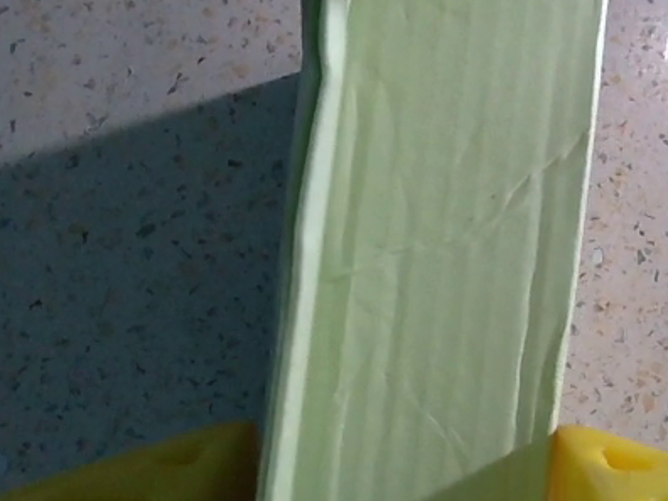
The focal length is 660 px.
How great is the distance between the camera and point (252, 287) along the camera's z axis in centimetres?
18.3

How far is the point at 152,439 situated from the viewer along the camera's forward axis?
0.602 feet

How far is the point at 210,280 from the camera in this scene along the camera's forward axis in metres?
0.182

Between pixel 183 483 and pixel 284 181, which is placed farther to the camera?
pixel 284 181

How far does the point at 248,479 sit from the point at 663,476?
51mm

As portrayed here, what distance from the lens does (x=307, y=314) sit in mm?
82

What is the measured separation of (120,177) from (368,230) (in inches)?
4.56

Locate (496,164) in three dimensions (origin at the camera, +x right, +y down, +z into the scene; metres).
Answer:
(0.021, -0.011, 0.085)

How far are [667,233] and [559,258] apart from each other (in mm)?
123

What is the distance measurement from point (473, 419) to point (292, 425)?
2.3 centimetres

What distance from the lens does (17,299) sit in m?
0.181

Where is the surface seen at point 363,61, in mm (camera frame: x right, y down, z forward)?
(4, -24, 83)

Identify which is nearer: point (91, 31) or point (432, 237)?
point (432, 237)

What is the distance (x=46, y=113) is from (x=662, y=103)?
17.4 cm

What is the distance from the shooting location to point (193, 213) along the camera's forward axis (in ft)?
0.595

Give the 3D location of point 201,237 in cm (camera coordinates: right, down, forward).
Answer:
(-3.5, -0.4, 18.2)

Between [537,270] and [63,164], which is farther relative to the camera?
[63,164]

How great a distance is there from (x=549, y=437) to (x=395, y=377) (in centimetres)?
2.2

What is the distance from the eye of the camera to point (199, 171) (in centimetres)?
18.1

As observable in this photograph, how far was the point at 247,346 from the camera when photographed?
0.602 feet

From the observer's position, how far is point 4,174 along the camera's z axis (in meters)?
0.179
